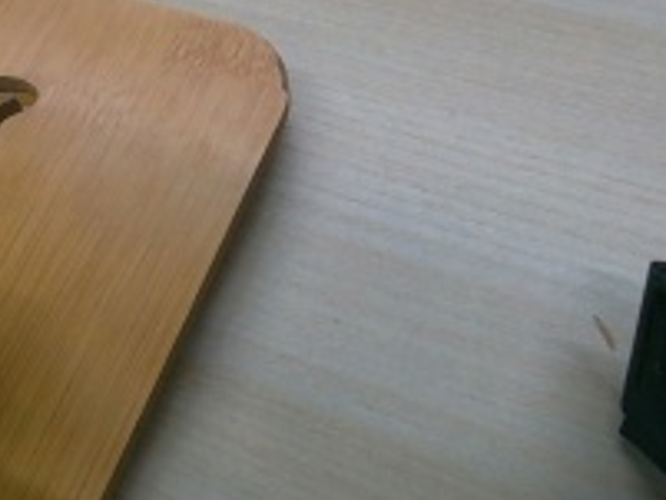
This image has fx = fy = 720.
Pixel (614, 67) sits 12.7 cm from the camera.
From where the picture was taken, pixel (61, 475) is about 8.1 cm away.
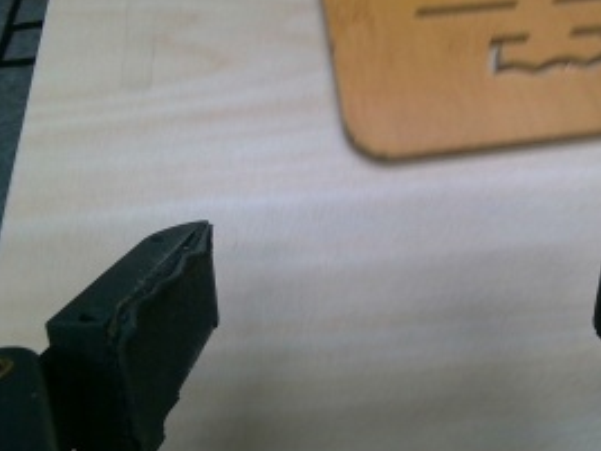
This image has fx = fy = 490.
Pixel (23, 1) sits 98.1 cm from the camera.
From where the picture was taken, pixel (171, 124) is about 15.5 cm away.
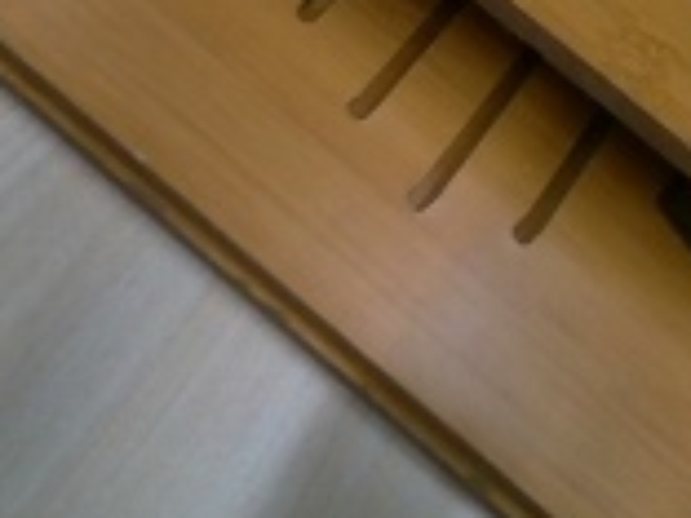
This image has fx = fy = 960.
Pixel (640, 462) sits 14.5 cm from the camera.
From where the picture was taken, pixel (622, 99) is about 14.4 cm away.
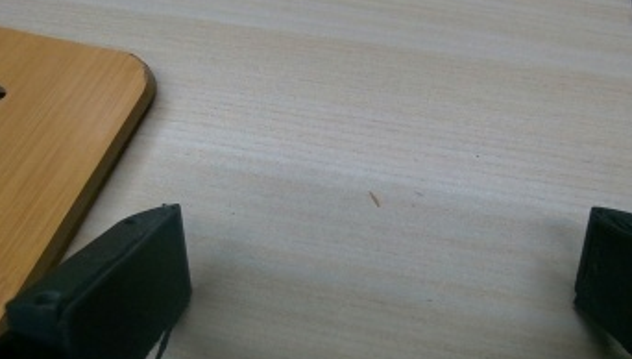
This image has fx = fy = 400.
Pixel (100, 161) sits 10.8 cm from the camera.
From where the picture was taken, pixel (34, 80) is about 12.2 cm away.
